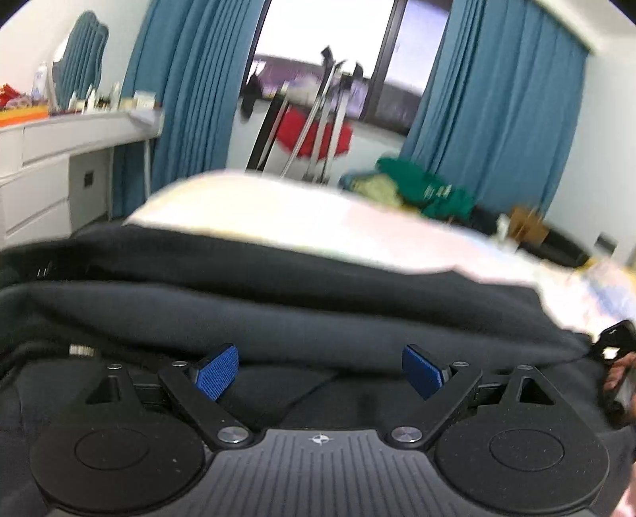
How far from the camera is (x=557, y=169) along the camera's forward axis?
5.189ft

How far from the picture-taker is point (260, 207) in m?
0.544

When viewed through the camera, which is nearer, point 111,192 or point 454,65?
point 454,65

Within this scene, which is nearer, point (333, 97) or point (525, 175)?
point (333, 97)

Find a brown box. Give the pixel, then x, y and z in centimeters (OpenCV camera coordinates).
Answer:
(529, 223), at (138.1, -34.8, 157.4)

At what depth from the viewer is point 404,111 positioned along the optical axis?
1767 millimetres

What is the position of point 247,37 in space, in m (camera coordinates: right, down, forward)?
(-0.441, -1.492, 1.377)

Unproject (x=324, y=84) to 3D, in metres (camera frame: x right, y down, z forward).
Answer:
(0.029, -0.877, 1.158)

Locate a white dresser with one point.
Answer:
(60,159)

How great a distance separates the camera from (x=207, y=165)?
1.756 meters

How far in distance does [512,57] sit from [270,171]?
1.841 metres

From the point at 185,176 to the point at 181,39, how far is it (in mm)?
984

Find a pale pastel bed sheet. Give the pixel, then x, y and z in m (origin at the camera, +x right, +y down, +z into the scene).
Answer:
[318, 223], at (0.001, -0.098, 0.545)

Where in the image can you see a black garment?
[278, 302]

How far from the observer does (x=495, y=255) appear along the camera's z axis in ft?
2.258

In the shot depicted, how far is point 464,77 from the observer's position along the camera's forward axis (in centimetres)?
140.3

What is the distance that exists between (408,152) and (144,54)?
6.298 feet

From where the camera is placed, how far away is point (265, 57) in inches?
64.37

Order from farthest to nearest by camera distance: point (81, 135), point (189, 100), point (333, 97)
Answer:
point (189, 100) → point (333, 97) → point (81, 135)

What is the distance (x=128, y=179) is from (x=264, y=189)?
5.583 feet

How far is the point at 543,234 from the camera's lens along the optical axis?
1532 millimetres
